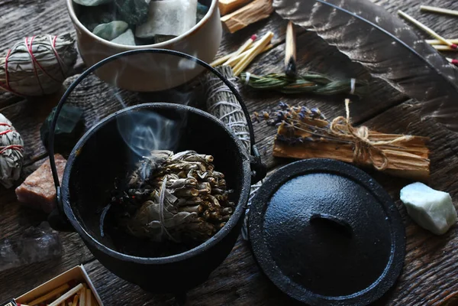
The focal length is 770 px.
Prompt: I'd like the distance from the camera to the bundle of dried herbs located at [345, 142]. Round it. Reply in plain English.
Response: It's roughly 48 cm from the lens.

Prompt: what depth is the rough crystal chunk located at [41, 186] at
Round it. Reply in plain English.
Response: Estimated at 45 cm.

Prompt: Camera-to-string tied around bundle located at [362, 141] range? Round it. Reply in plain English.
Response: That's 47 cm.

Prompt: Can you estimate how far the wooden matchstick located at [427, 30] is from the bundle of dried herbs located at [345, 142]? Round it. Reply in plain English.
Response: ~11 cm

